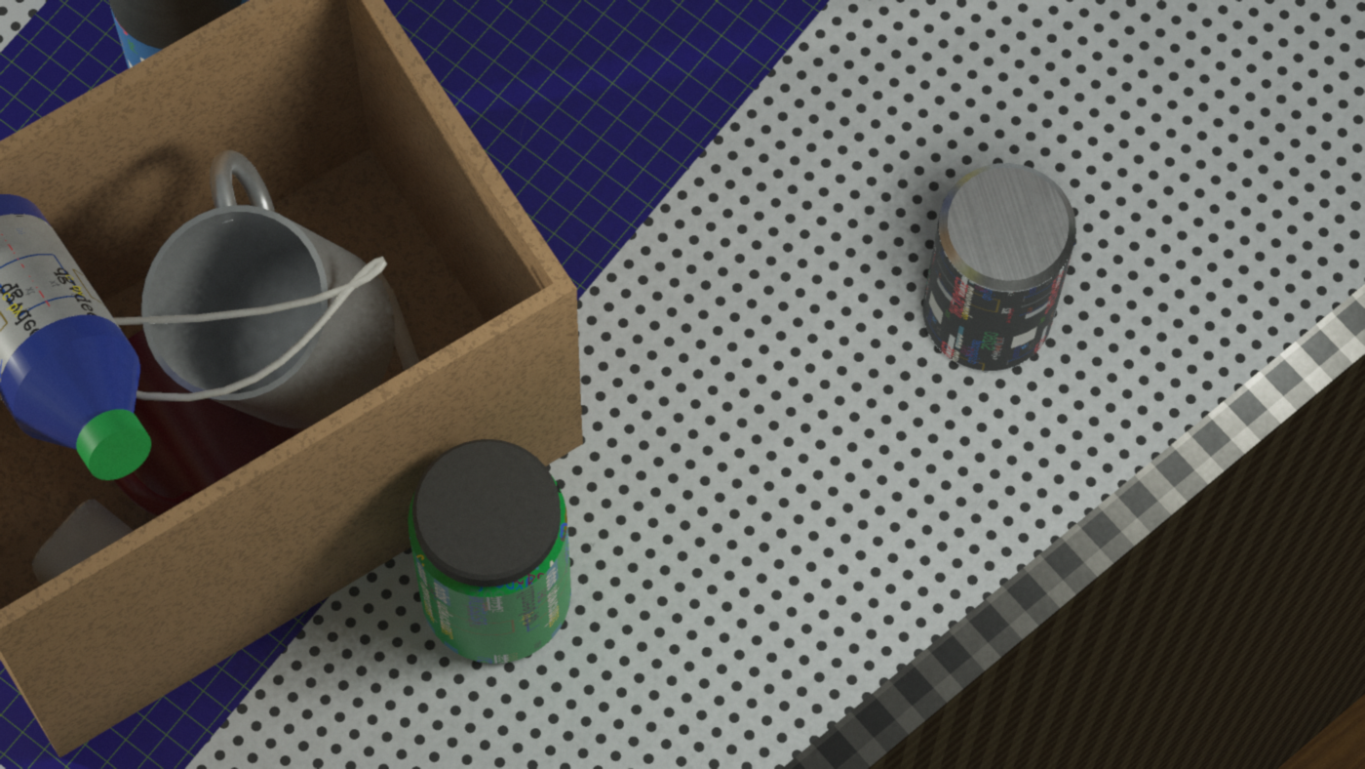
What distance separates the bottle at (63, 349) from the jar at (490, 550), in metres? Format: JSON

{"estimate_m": 0.22}

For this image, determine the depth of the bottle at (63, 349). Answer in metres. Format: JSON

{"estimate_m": 1.78}

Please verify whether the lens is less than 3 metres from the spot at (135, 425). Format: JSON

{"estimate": true}

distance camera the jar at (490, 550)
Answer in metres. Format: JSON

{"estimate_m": 1.84}

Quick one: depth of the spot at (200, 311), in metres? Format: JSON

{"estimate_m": 1.91}

